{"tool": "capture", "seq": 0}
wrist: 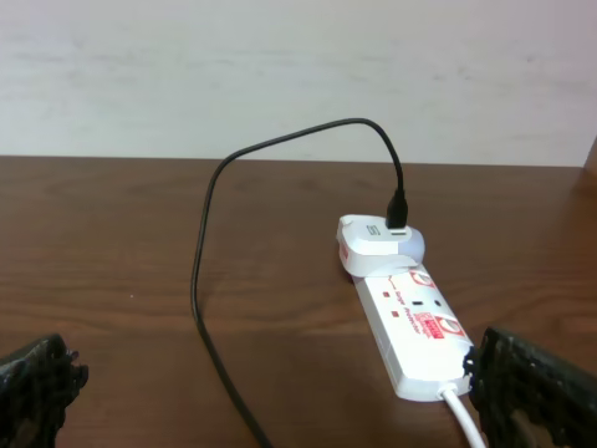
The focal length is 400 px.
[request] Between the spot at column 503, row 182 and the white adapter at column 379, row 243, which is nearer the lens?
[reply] the white adapter at column 379, row 243
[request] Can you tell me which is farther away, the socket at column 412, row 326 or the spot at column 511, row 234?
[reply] the spot at column 511, row 234
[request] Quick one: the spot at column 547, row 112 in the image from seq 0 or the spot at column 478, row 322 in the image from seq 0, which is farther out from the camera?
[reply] the spot at column 547, row 112 in the image from seq 0
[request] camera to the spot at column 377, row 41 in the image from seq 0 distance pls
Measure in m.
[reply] approx. 0.552 metres
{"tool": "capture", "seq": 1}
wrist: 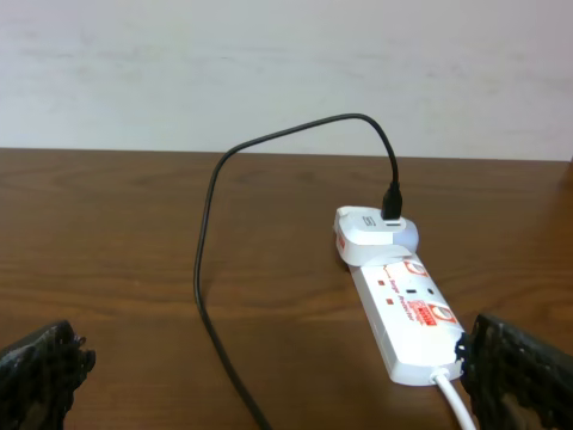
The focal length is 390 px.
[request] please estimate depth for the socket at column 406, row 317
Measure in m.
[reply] approx. 0.302 metres
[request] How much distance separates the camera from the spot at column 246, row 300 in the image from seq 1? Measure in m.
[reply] approx. 0.336 metres
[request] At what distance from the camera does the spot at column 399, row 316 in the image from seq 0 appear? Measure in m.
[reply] approx. 0.317 metres
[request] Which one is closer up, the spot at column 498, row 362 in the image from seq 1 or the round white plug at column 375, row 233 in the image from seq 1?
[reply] the spot at column 498, row 362 in the image from seq 1
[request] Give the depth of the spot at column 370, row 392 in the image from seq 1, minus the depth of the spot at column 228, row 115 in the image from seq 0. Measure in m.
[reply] -0.304 metres
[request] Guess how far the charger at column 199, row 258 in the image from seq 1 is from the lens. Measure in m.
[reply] approx. 0.373 metres
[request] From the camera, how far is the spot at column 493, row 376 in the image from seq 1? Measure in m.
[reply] approx. 0.085 metres
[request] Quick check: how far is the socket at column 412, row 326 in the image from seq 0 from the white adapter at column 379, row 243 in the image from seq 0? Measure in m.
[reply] approx. 0.073 metres
